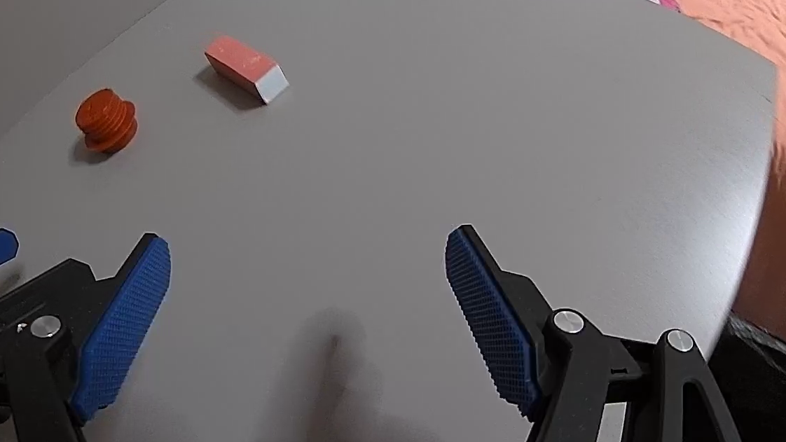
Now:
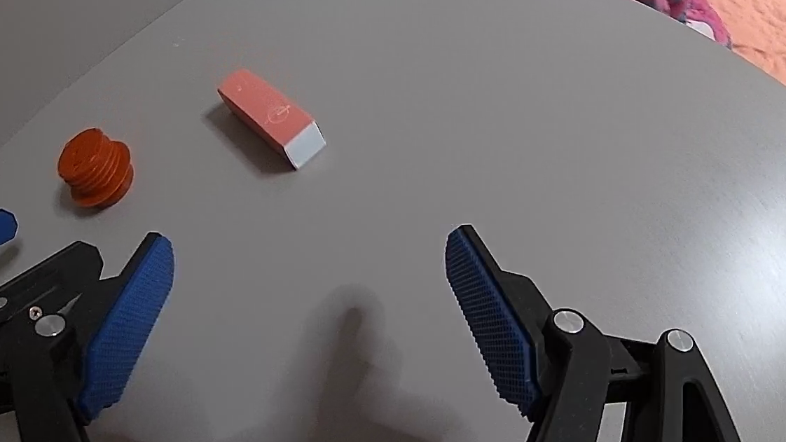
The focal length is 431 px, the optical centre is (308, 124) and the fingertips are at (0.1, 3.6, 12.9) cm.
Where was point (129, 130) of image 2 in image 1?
[132, 94]
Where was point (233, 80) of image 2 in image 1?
[217, 44]
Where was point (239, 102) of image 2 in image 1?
[221, 58]
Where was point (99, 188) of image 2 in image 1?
[109, 134]
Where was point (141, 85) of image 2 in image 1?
[140, 61]
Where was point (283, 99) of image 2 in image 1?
[256, 53]
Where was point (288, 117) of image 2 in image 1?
[258, 63]
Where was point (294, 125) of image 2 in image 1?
[263, 68]
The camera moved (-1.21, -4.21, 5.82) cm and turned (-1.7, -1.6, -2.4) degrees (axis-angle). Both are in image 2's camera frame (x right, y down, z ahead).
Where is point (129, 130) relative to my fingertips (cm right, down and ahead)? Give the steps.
Match in image 1: (132, 94)
Lens distortion: small
Corrected for the turn = (132, 94) rotated by (1.7, 1.6, 2.4) degrees = (147, 74)
Disparity in y = 74 - 130 = -56 px
Pixels from centre = 74 - 124 = -50 px
Depth = (focal length × move down - pixels from centre × move ahead) / disparity = (431 × (-4.21) - (-50) × 5.82) / (-56) = (-1814.51 - (-291)) / (-56) = -1523.51 / (-56) = 27.2 cm
Right of the camera ≈ -11.9 cm
Down from the camera ≈ 0.4 cm
From the fingertips = (right, down, depth) - fingertips = (-11.9, 0.4, 27.2) - (0.1, 3.6, 12.9) = (-12.0, -3.2, 14.3) cm
Between the fingers? no
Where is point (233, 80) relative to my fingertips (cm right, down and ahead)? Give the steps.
Match in image 1: (217, 44)
Lens distortion: small
Corrected for the turn = (217, 44) rotated by (1.7, 1.6, 2.4) degrees = (233, 28)
Disparity in y = 28 - 80 = -52 px
Pixels from centre = 28 - 124 = -96 px
Depth = (focal length × move down - pixels from centre × move ahead) / disparity = (431 × (-4.21) - (-96) × 5.82) / (-52) = (-1814.51 - (-558.72)) / (-52) = -1255.79 / (-52) = 24.1 cm
Right of the camera = (x - centre x) × depth / focal length = (233 - 308) × 24.1 / 431 = -4.2 cm
Down from the camera = (y - centre y) × depth / focal length = (80 - 124) × 24.1 / 431 = -2.5 cm
From the fingertips = (right, down, depth) - fingertips = (-4.2, -2.5, 24.1) - (0.1, 3.6, 12.9) = (-4.3, -6.1, 11.2) cm
Between the fingers? no
